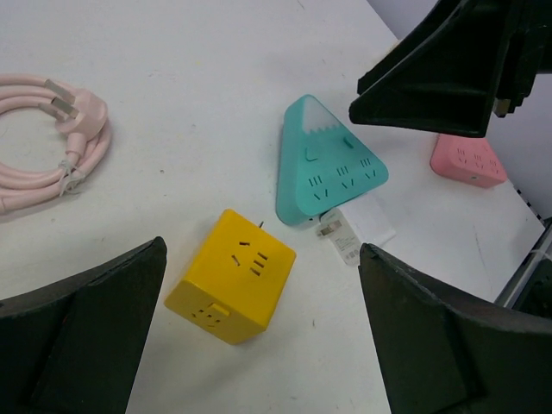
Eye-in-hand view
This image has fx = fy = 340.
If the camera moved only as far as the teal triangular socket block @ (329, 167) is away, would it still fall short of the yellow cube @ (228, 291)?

No.

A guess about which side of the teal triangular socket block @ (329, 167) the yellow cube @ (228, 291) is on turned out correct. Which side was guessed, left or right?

Left.

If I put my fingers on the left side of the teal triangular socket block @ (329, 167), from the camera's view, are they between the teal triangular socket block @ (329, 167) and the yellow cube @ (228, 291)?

Yes.

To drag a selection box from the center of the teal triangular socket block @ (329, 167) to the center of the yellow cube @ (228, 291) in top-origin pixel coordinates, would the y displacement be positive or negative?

Positive.

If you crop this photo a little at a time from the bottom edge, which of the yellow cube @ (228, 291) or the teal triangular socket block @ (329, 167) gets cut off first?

The yellow cube.

